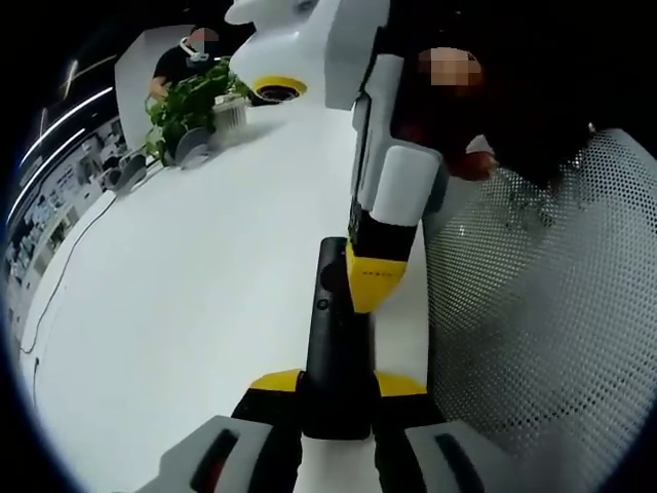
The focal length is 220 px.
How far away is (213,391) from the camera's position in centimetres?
10.9

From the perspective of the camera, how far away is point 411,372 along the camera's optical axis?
0.401ft

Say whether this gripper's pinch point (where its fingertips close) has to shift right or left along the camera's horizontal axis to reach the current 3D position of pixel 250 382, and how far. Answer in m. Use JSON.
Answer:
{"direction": "left", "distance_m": 0.054}

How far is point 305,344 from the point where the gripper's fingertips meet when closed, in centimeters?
2.4

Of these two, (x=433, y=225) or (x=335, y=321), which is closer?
(x=335, y=321)

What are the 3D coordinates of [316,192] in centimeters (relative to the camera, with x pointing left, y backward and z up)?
(2.8, -26.3, 8.8)

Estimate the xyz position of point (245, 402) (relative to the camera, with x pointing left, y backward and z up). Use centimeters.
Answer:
(3.7, -6.8, -5.6)

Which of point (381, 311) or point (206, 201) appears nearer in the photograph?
point (381, 311)

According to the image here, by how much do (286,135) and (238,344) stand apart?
0.515 metres

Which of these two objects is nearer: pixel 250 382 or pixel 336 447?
pixel 336 447

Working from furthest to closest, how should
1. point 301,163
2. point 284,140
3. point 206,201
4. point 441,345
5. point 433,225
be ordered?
point 284,140
point 301,163
point 206,201
point 433,225
point 441,345

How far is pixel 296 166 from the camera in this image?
1.055ft

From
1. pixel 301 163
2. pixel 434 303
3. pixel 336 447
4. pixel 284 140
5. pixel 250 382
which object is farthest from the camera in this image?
pixel 284 140

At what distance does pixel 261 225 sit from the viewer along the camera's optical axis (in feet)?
0.723

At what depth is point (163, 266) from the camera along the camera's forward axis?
18.2 centimetres

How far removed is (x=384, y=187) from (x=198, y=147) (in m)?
0.517

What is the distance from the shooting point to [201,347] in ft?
0.426

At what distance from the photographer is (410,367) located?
0.408 feet

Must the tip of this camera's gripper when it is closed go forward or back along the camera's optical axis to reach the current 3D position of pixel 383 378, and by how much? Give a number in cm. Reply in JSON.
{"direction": "back", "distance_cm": 2.8}

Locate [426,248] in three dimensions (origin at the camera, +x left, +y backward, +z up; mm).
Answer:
(-87, -203, 15)

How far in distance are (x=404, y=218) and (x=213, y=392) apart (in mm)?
154

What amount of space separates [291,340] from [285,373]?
1.66 inches

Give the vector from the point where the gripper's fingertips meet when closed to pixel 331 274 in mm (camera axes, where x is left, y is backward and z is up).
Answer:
(3, -35, 42)

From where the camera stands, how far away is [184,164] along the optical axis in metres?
0.381

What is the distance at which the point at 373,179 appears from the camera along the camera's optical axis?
0.232ft

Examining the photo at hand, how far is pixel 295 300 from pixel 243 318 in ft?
0.139

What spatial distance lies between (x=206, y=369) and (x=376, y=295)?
127mm
